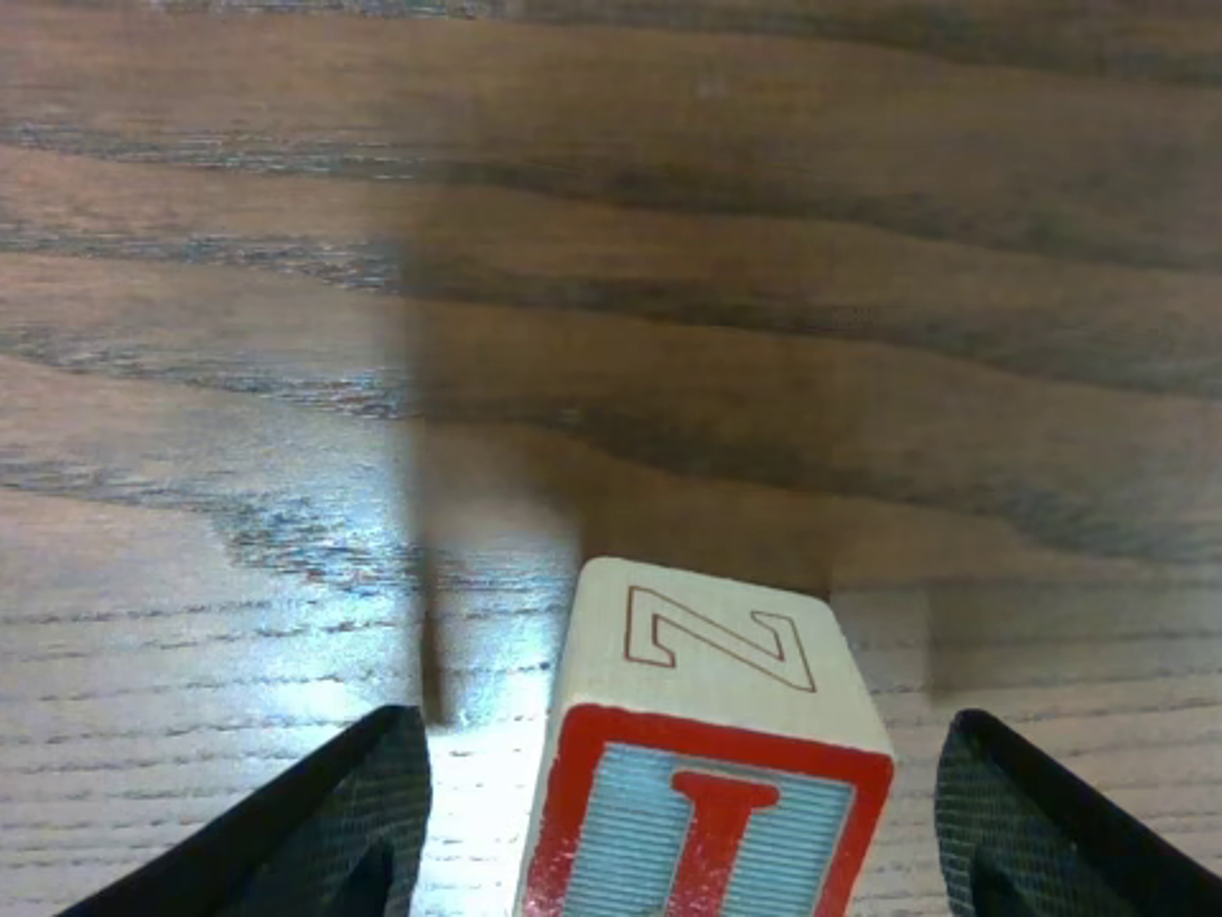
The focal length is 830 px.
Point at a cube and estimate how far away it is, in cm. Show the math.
Position in the image: (716, 765)
Opposite edges: (550, 733), (887, 796)
Size in the image = sqrt((887 - 550)^2 + (796 - 733)^2) = 343 px
Real size ≈ 3.0 cm
Distance = focal length * real size / size in the image = 830 * 3.0 / 343 = 7.3 cm
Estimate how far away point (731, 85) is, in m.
0.09
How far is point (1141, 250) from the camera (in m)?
0.09
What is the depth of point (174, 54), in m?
0.08
